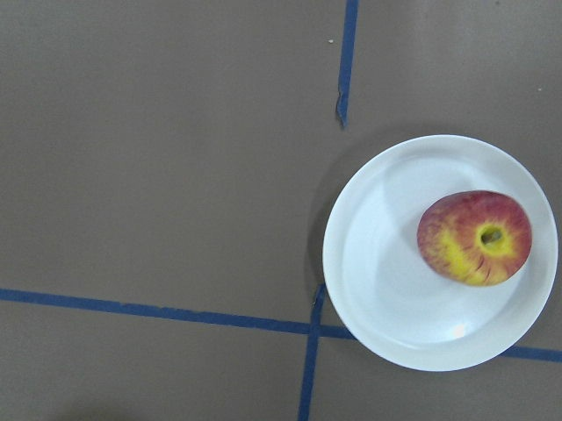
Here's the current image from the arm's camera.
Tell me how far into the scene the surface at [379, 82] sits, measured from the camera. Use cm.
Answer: About 34.5 cm from the camera.
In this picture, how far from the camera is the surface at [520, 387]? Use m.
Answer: Roughly 0.348 m.
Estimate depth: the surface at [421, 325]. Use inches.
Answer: Somewhere near 13.5 in.
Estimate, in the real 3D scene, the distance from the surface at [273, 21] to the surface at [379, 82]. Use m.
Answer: 0.104 m or so.
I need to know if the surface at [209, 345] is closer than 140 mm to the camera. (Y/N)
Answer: N.
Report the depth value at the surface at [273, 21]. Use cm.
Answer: The depth is 34.6 cm.
